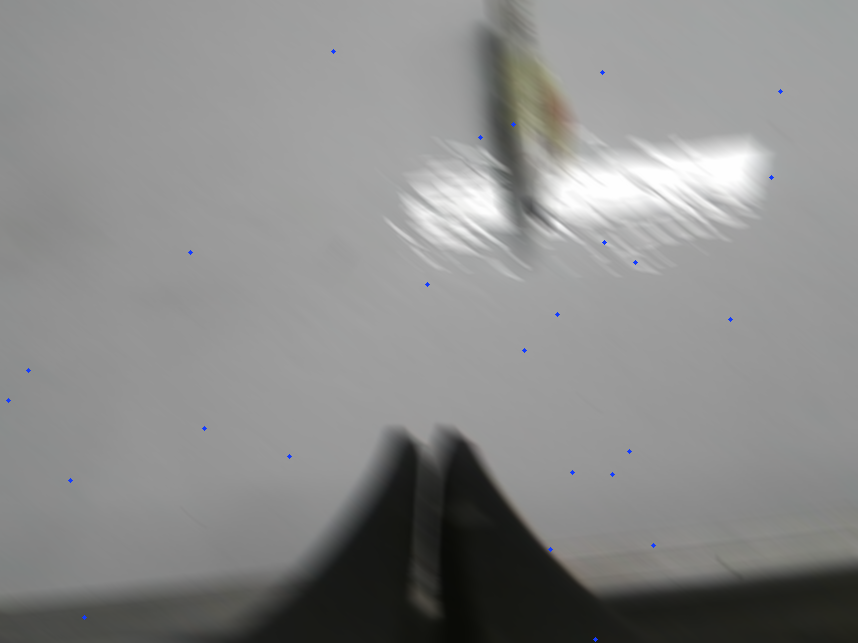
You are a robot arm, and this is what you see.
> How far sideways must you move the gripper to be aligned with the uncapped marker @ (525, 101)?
4.5 centimeters right
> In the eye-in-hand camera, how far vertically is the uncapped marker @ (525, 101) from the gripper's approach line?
5.0 centimeters up
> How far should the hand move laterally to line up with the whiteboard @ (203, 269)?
9.4 centimeters left
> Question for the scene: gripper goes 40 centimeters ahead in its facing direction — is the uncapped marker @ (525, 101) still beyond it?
No
